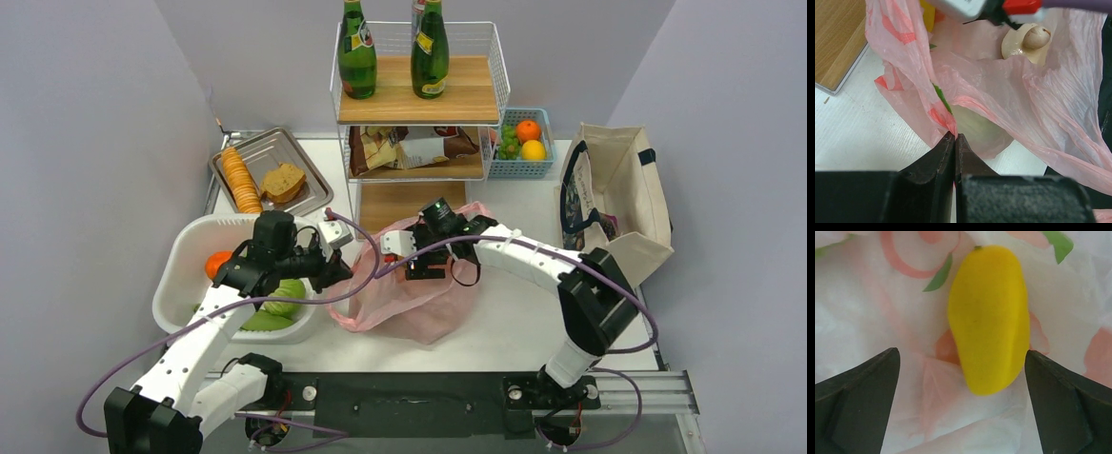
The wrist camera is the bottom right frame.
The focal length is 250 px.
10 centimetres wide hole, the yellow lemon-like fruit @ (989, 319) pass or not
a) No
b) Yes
b
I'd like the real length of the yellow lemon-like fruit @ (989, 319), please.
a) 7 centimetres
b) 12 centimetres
b
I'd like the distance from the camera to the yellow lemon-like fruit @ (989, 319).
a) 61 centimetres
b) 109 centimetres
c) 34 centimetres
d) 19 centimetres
d
